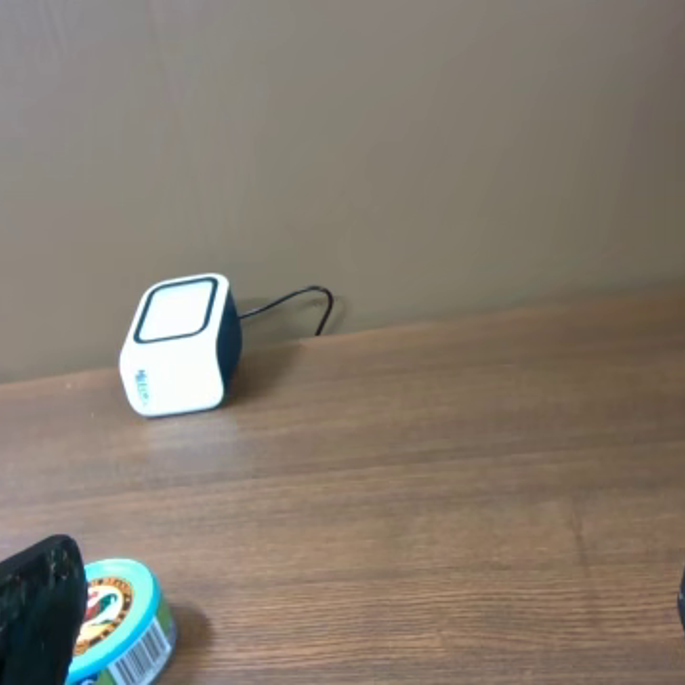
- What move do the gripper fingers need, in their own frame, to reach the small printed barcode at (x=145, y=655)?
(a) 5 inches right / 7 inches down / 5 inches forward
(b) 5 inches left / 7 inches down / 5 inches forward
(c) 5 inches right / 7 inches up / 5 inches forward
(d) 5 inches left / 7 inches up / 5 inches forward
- b
